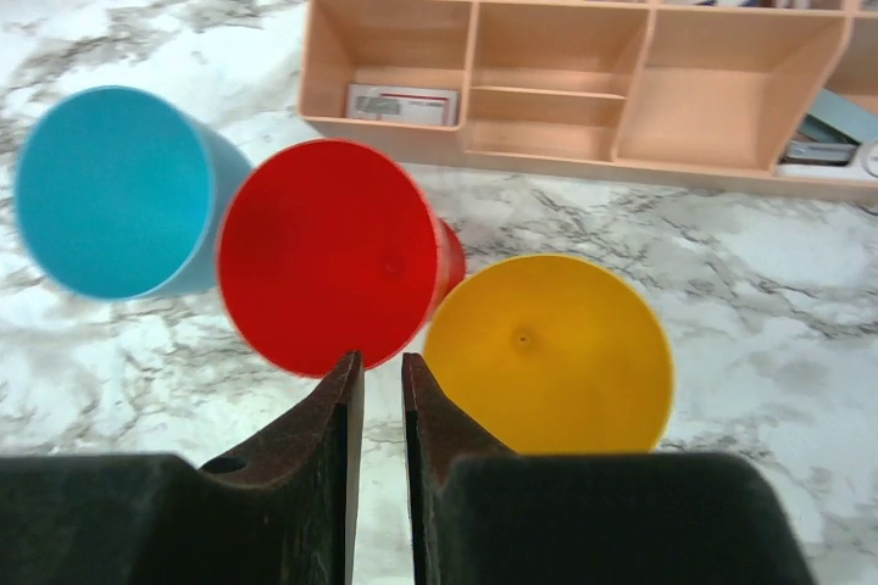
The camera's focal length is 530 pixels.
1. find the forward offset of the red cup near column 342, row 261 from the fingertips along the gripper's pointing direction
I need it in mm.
102 millimetres
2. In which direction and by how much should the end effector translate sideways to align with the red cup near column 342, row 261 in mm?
left by 25 millimetres
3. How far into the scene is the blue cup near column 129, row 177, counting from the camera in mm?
244 millimetres
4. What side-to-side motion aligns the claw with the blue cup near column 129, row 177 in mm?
left by 121 millimetres
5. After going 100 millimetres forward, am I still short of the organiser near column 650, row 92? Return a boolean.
true
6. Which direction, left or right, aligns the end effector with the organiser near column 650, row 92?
right
